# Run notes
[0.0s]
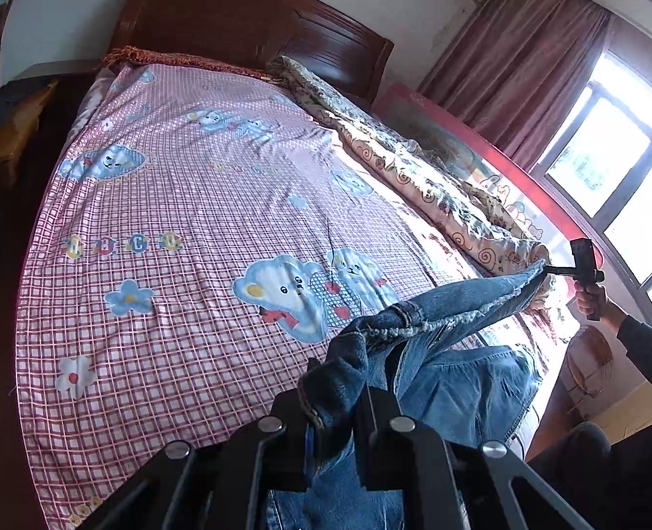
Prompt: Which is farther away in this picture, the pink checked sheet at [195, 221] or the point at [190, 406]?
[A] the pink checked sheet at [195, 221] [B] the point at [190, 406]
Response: A

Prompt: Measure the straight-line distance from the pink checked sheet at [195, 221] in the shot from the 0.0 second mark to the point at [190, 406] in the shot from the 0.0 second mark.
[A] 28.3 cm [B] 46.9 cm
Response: A

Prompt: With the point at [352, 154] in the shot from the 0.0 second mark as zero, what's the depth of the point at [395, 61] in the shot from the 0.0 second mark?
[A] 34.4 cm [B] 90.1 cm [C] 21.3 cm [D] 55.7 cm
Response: B

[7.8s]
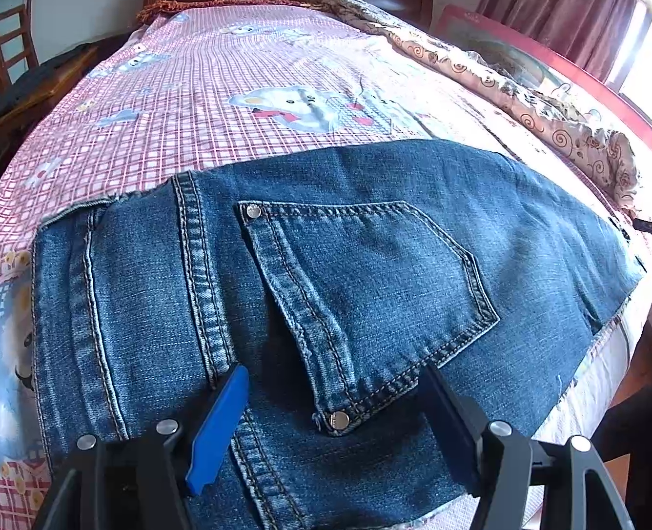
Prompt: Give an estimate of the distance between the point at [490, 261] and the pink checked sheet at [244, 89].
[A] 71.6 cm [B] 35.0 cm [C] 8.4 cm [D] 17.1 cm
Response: B

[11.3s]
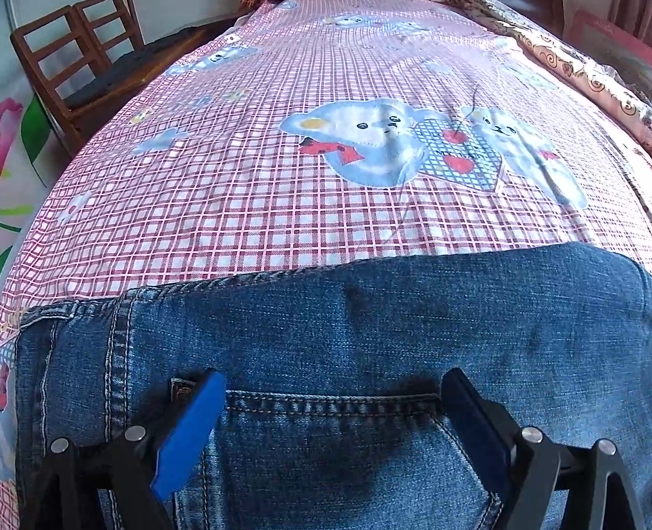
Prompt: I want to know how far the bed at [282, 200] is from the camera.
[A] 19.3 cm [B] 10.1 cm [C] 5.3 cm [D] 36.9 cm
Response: A

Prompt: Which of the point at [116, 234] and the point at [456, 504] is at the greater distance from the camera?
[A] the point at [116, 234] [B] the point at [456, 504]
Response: A

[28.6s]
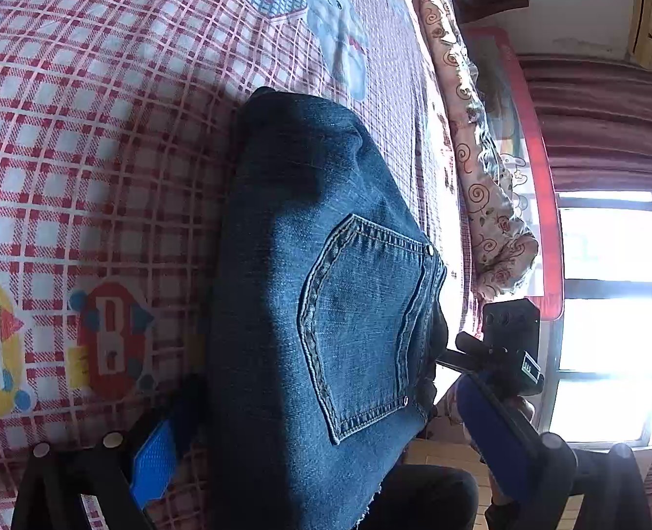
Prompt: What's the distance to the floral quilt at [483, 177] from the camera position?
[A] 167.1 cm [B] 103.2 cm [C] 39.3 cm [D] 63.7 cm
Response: D

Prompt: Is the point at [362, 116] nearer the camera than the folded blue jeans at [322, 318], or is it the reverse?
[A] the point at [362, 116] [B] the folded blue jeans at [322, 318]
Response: B

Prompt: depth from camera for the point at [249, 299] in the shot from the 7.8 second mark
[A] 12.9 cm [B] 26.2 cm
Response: A

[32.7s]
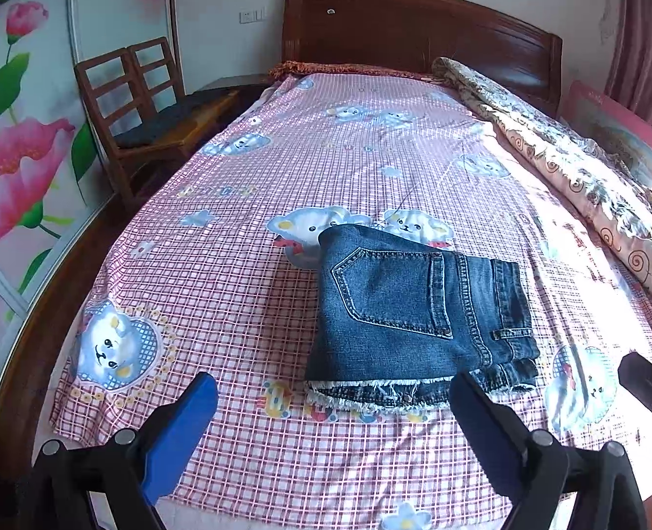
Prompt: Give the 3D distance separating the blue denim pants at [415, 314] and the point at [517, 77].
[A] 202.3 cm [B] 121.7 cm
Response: A

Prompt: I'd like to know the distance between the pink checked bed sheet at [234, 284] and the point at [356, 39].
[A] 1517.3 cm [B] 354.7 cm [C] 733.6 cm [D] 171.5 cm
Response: D

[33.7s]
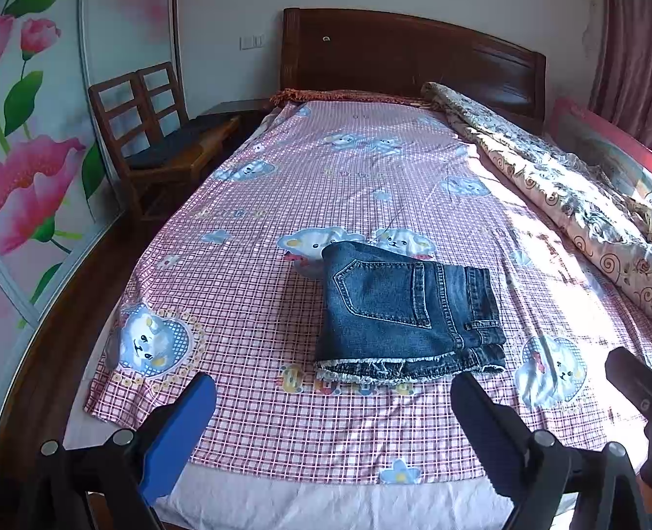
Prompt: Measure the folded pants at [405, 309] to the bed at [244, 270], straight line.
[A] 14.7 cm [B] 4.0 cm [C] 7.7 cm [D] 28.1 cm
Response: D

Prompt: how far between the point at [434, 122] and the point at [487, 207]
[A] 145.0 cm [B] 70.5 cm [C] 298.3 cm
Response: B

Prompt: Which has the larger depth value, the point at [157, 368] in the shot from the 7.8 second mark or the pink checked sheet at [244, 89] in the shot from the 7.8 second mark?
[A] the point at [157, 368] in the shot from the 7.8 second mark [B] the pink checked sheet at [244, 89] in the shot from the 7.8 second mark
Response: B

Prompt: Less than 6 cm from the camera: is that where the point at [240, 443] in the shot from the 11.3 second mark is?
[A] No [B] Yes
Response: A

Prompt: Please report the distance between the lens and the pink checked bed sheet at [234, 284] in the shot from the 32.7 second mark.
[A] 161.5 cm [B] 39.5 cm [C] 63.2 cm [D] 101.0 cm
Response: B

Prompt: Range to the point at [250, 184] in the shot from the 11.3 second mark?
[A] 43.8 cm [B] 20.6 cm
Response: B

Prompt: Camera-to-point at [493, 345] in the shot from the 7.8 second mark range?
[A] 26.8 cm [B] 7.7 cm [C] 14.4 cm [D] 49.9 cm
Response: C

